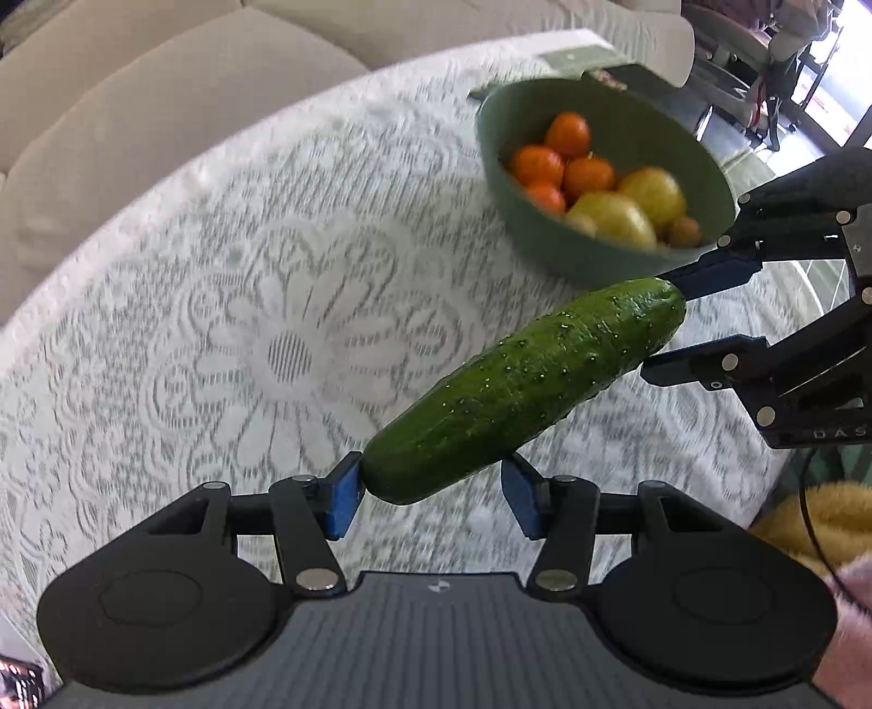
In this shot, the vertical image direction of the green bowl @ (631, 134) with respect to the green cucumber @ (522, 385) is up.
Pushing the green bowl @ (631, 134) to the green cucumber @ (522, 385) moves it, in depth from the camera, closer
